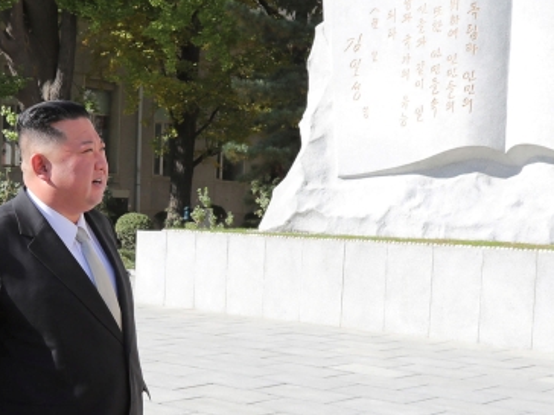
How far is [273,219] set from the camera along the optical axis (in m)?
13.6

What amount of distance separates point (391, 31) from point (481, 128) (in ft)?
5.79

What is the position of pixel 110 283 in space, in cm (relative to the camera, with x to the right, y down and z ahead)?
(-47, 21, 282)

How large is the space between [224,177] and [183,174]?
10.1 meters

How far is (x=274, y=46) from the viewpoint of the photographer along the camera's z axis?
70.3ft

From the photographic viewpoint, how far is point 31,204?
9.08ft

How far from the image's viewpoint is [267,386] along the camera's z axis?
303 inches

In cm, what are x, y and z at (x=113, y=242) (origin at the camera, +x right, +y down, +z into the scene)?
(-50, 10, 304)

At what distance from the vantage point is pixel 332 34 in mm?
13429

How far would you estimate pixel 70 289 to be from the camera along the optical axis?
2.68 metres

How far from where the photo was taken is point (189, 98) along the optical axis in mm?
22679

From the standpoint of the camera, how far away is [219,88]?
22833 mm

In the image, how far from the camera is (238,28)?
69.1 ft

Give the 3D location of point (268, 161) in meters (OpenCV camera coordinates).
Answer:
(-0.23, -1.00, 23.02)
